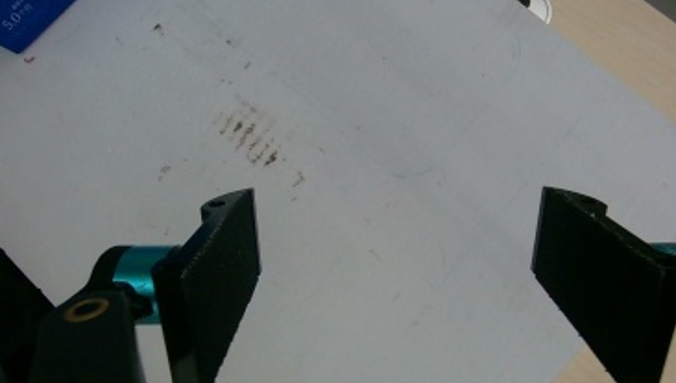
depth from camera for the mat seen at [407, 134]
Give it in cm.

36.7 centimeters

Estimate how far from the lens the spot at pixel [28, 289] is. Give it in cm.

44.3 centimeters

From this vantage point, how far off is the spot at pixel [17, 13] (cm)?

38.6 centimeters

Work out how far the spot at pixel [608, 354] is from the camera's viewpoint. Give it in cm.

7.7 centimeters

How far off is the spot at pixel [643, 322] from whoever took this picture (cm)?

6.8 centimeters

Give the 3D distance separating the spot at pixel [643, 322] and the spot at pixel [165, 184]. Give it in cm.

38.6 centimeters

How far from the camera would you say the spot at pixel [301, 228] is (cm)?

36.7 centimeters

